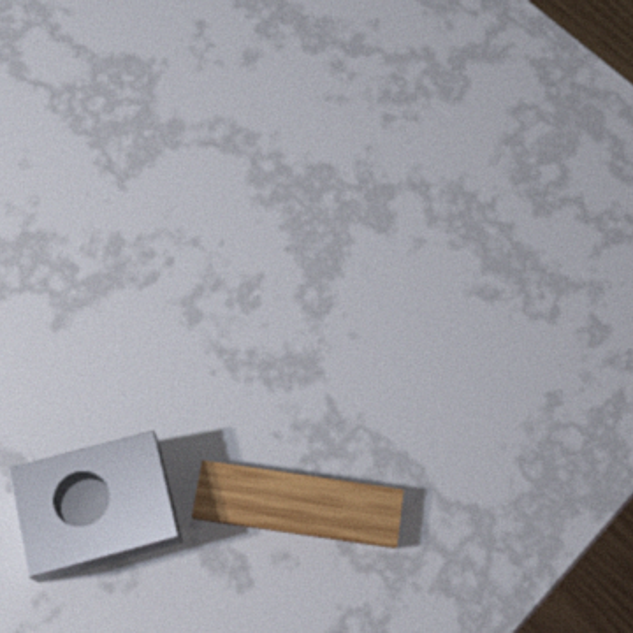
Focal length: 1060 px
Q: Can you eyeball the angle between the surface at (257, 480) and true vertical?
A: ~90°
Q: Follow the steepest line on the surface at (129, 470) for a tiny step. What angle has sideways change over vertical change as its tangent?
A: ~90°
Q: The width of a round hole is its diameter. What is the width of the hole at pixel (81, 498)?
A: ~0.027 m
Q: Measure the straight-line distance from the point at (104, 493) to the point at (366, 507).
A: ~0.131 m
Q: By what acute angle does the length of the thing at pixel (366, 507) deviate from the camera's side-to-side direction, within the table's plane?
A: ~8°
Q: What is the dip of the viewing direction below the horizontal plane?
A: ~70°
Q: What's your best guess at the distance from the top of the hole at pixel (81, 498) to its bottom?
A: ~0.021 m
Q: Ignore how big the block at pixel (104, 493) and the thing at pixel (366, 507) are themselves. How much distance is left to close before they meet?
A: ~0.007 m
